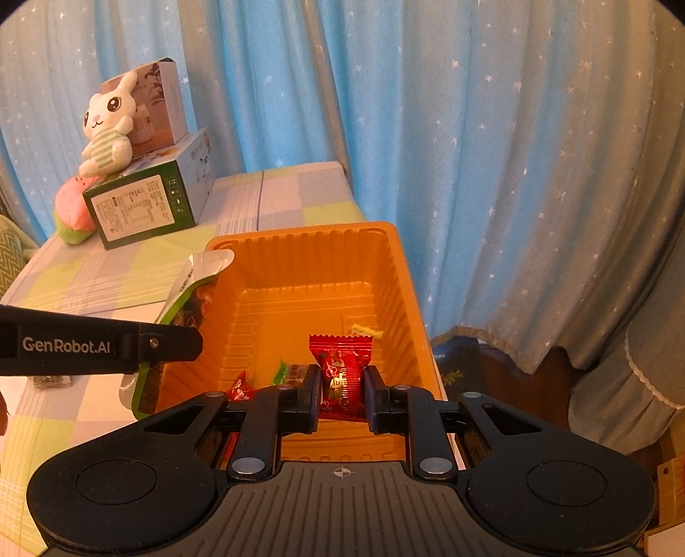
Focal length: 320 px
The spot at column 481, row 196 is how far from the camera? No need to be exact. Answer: The spot at column 481, row 196 lies at roughly 30 inches from the camera.
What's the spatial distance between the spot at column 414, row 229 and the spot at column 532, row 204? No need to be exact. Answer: Measured point to point, the spot at column 414, row 229 and the spot at column 532, row 204 are 14 inches apart.
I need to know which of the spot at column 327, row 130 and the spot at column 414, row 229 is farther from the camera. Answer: Of the spot at column 327, row 130 and the spot at column 414, row 229, the more remote from the camera is the spot at column 414, row 229.
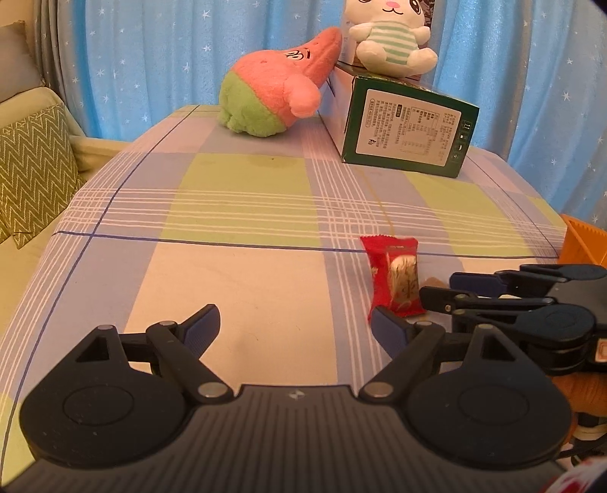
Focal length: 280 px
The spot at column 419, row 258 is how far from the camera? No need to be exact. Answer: The spot at column 419, row 258 lies at roughly 10 inches from the camera.
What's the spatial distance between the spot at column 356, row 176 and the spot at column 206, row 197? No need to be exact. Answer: Measured point to point, the spot at column 356, row 176 and the spot at column 206, row 197 are 8 inches apart.
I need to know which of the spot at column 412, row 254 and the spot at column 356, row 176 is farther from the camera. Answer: Of the spot at column 412, row 254 and the spot at column 356, row 176, the more remote from the camera is the spot at column 356, row 176.
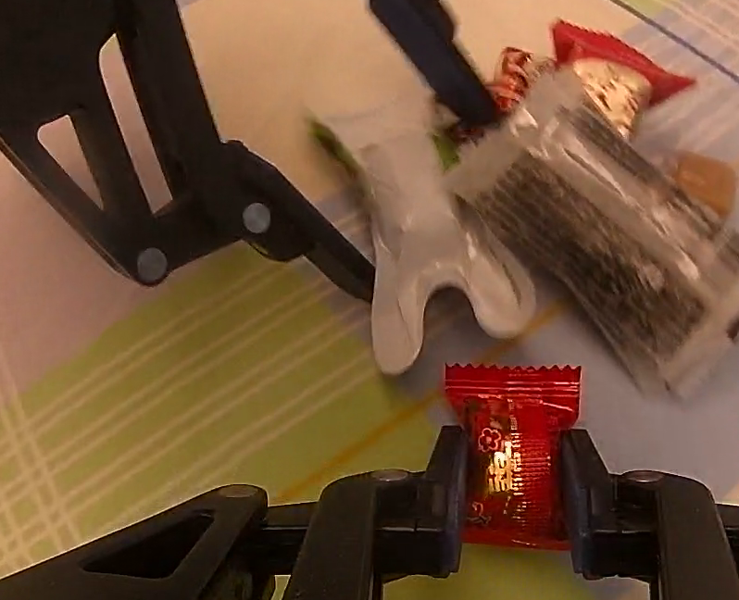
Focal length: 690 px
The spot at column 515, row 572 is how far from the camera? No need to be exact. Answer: The spot at column 515, row 572 lies at roughly 6 inches from the camera.
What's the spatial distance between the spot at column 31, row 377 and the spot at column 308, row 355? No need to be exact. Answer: Measured point to point, the spot at column 31, row 377 and the spot at column 308, row 355 are 4 inches apart.
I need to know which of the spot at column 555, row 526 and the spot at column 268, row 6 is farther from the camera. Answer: Of the spot at column 555, row 526 and the spot at column 268, row 6, the more remote from the camera is the spot at column 268, row 6.
